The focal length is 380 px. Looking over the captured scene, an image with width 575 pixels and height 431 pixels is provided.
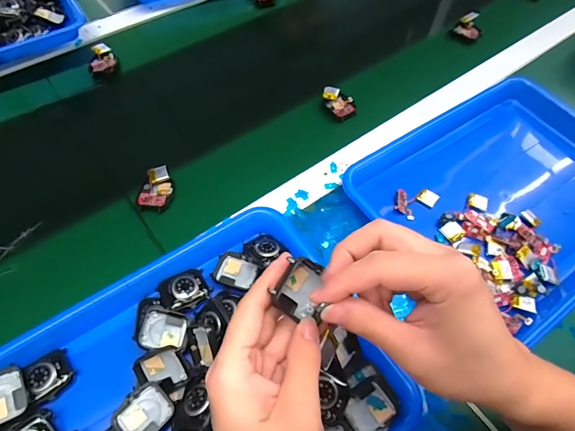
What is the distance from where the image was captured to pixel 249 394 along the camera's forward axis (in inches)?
7.83

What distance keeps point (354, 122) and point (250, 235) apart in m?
0.224

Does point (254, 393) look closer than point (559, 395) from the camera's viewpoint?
Yes

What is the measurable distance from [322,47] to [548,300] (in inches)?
47.28

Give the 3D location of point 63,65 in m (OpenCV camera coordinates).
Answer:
(-0.351, -0.235, 0.589)

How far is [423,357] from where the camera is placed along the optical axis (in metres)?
0.206

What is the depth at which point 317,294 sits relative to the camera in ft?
0.709

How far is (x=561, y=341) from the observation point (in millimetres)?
366

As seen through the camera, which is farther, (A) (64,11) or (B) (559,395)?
(A) (64,11)

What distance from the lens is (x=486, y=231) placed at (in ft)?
1.331

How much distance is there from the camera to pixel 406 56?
54.4 cm

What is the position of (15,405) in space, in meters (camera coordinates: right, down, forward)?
(-0.222, 0.156, 0.307)

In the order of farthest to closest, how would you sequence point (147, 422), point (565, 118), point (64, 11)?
point (64, 11)
point (565, 118)
point (147, 422)

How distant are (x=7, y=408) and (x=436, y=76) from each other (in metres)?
0.625

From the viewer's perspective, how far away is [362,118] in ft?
1.691

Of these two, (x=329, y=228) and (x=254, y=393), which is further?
(x=329, y=228)

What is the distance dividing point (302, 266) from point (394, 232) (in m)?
0.063

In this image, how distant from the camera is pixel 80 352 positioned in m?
0.345

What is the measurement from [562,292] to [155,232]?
0.437m

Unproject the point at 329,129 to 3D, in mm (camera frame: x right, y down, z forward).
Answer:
(58, -116, 510)

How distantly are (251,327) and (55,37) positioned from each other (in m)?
0.561

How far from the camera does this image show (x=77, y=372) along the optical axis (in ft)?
1.103

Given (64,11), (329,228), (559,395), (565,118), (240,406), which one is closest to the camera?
(240,406)
